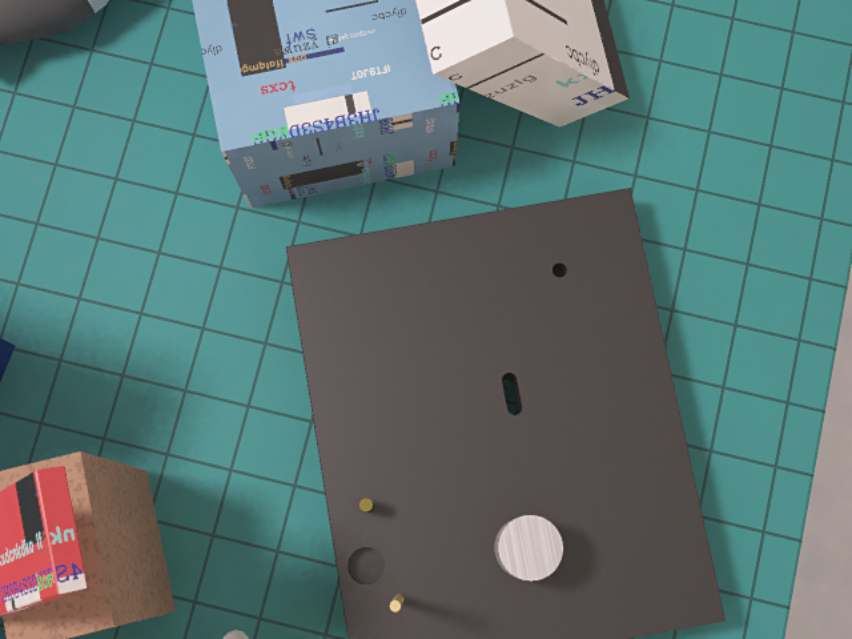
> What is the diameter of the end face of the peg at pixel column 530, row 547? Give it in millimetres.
28 millimeters
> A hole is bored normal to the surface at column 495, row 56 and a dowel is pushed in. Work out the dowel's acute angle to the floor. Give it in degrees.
0°
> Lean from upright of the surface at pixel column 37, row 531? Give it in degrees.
37°
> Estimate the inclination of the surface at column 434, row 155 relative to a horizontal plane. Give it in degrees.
90°
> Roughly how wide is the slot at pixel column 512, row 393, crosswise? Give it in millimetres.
7 millimeters
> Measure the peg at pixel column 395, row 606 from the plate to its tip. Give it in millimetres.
69 millimeters
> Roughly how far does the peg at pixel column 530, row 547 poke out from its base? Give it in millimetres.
30 millimeters
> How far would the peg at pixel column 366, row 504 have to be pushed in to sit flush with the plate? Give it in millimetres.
18 millimeters
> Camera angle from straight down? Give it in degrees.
11°
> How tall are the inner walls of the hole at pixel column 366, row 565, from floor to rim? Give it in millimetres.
7 millimeters
